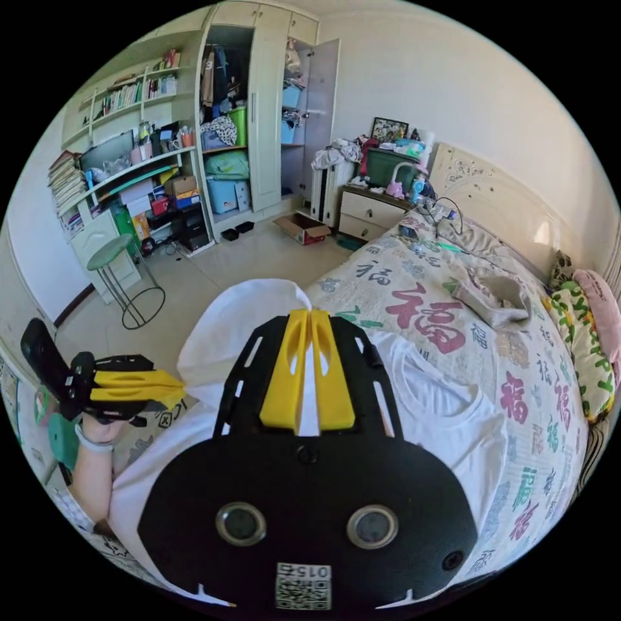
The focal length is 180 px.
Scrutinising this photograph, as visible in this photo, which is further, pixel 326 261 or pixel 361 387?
pixel 326 261

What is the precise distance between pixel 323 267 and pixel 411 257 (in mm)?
916

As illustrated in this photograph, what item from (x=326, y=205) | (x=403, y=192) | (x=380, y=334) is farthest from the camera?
(x=326, y=205)

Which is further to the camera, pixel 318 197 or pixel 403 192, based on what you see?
pixel 318 197

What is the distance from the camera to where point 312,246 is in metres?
1.739

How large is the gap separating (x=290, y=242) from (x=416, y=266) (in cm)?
143.3

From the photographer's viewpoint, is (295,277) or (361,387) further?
(295,277)

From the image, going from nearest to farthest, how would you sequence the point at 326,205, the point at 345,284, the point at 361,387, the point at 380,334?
the point at 361,387 < the point at 380,334 < the point at 345,284 < the point at 326,205

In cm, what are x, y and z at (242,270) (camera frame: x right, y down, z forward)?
(-58.3, -37.5, 146.3)

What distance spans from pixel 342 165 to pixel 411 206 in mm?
758

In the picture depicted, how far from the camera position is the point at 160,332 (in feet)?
3.346

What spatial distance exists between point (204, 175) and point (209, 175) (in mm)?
174

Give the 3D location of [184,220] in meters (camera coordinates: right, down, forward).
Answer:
(-1.237, -0.916, 1.371)

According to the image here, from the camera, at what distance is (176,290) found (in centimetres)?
128.4

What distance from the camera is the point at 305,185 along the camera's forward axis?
7.321ft

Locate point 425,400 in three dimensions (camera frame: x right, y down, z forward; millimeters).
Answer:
(220, 166, 285)

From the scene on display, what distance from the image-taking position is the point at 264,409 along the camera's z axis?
0.203 ft

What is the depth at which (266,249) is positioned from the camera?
1694mm

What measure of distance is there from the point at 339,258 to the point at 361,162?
987 millimetres

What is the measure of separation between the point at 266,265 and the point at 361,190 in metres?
1.083

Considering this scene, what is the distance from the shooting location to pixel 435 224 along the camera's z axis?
3.300ft

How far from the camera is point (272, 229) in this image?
198.4cm

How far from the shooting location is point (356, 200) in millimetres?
1403
